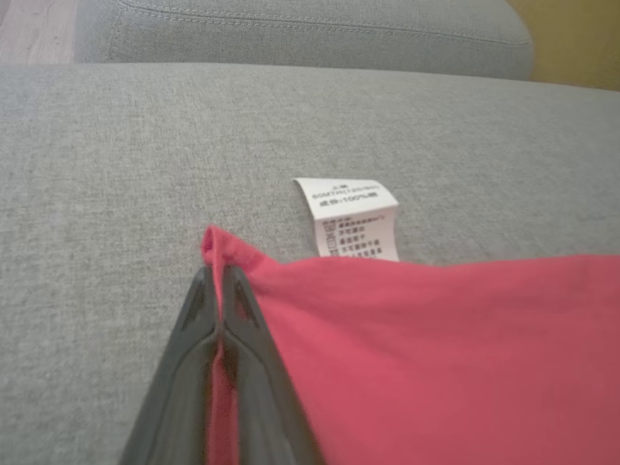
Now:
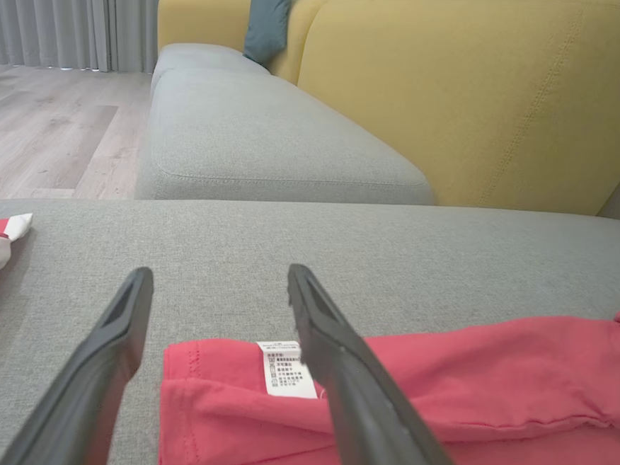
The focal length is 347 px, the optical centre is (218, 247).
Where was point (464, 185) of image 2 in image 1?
[586, 50]
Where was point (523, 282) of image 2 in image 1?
out of view
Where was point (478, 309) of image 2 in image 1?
out of view
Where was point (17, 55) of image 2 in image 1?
out of view
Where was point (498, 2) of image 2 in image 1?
out of view
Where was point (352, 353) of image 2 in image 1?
on the gripper
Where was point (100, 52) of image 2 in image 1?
out of view
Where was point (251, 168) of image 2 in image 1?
out of view
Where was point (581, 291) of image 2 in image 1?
out of view
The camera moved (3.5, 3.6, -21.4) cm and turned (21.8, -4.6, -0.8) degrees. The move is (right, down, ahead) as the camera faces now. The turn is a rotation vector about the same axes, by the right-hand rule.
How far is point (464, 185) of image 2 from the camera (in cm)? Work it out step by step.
In image 1: (586, 50)
Lens distortion: too large to triangulate
Depth by eye ≈ 64.4 cm
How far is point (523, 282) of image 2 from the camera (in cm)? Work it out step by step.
In image 1: out of view, so can't triangulate
Depth by eye ≈ 30.8 cm
